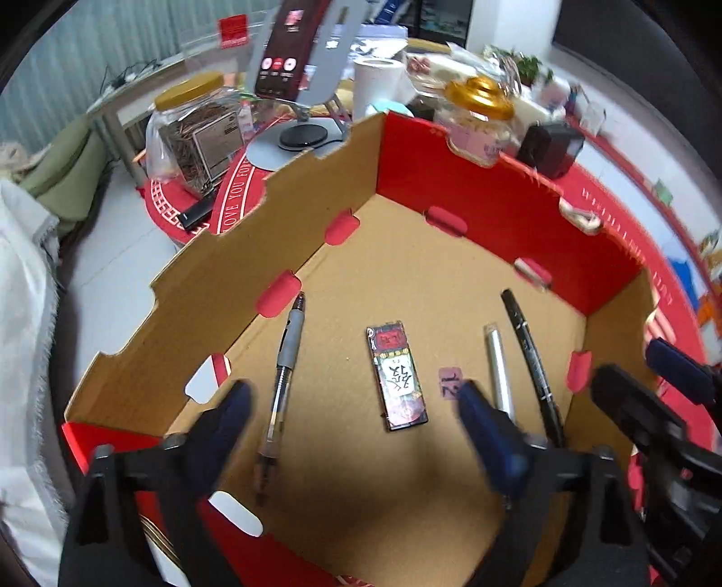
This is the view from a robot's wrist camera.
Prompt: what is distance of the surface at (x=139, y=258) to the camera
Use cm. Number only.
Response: 76.0

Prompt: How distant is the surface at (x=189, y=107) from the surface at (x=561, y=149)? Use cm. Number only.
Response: 48.1

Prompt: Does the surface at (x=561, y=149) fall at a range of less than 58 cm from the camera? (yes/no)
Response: yes

